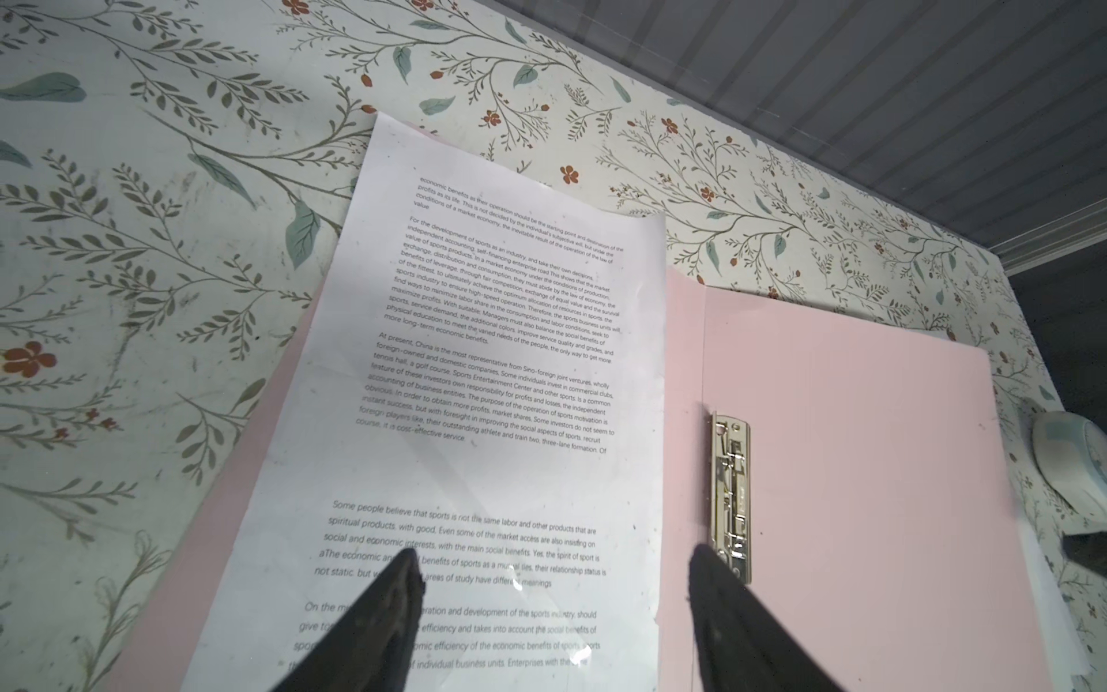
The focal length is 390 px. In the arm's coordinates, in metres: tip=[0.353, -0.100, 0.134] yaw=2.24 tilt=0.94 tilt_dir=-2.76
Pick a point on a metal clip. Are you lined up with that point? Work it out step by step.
Metal clip: at (728, 428)
Going straight down, the gripper lands at: (465, 551)
Offset right in the image ≈ 0.172 m
Offset up in the image ≈ 0.068 m
Image right, in the arm's axes = (cos(yaw), sin(yaw)) = (cos(2.24), sin(2.24)) = (-0.620, 0.784)
Image up, in the arm's axes = (-sin(yaw), cos(yaw)) = (-0.784, -0.620)
Move = offset right · image right + offset up · image up = 0.172 · (-0.620, 0.784) + 0.068 · (-0.784, -0.620) = (-0.160, 0.093) m
New position = tip + move = (0.353, -0.100) + (-0.160, 0.093) = (0.193, -0.007) m
Length of the move = √((-0.160)² + 0.093²) = 0.185 m
Lined up (within 0.02 m)? 0.185 ≥ 0.02, so no
